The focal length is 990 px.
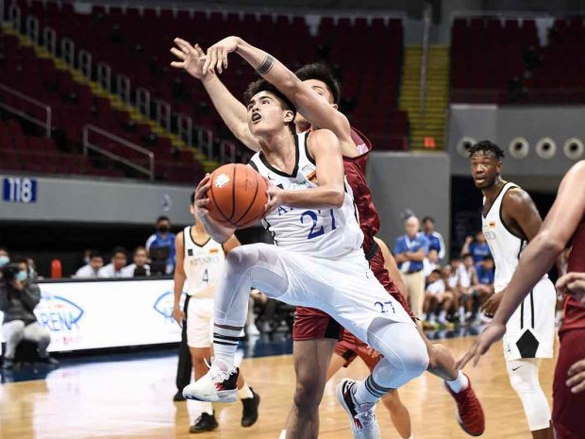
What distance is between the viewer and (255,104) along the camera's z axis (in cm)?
513

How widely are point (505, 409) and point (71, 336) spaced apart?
6126 millimetres

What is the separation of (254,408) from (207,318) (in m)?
0.86

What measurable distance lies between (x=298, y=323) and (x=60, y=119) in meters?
14.9

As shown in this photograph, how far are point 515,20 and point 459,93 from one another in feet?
18.7

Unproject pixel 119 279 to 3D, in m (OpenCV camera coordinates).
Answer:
(-2.33, 0.81, 13.38)

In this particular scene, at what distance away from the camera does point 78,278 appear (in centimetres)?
1294

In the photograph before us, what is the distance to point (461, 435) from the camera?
25.4 ft

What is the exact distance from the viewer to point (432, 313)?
748 inches

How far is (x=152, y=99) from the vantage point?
22935 millimetres

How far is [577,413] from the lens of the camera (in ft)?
11.6

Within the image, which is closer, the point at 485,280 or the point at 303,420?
the point at 303,420

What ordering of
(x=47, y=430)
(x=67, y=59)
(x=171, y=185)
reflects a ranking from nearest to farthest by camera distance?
1. (x=47, y=430)
2. (x=171, y=185)
3. (x=67, y=59)

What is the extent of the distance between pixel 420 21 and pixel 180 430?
23499 millimetres

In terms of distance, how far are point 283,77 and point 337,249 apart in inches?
35.7

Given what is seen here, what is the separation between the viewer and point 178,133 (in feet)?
72.8

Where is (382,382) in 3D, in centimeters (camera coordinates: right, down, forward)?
(48, 86, 526)

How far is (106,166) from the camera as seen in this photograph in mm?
18906

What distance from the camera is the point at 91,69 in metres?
23.3

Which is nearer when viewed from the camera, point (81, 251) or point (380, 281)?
point (380, 281)

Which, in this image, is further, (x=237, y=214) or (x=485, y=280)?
(x=485, y=280)

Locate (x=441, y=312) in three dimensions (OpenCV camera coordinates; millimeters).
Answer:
(2905, 1826, 19413)

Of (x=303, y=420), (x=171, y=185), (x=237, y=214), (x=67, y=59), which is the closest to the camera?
(x=237, y=214)
